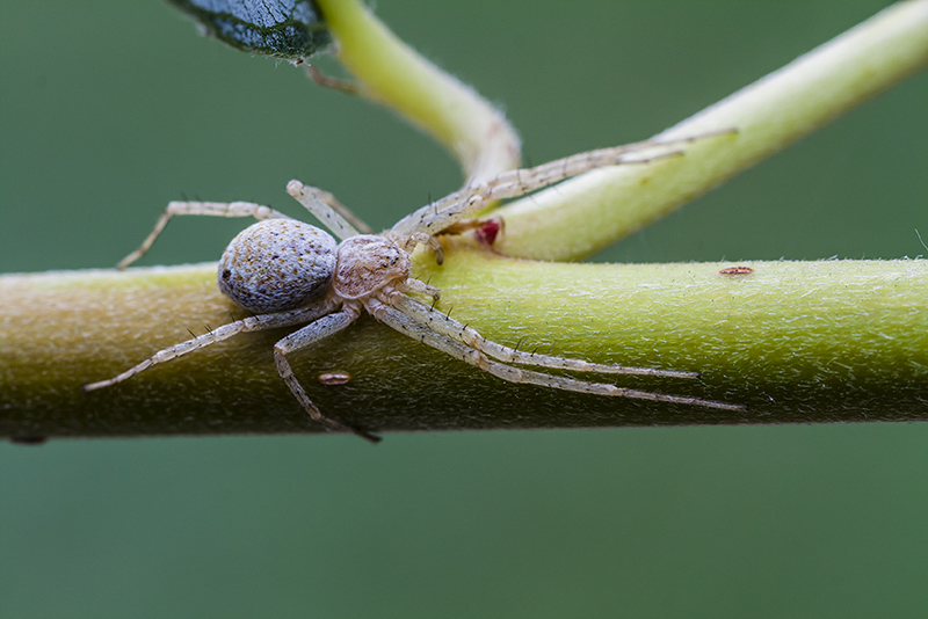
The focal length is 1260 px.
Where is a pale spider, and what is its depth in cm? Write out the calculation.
Pixel: (381, 279)
Edges: (121, 266), (738, 405)
Apparent size = √((738 − 121)² + (405 − 266)²) = 632 px
Actual size ≈ 2.0 cm
Distance = focal length × actual size ÷ apparent size = 1260 × 2.0 ÷ 632 = 4.0 cm
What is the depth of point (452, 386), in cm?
3.4
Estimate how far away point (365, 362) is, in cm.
3.5
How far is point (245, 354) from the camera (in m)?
0.036
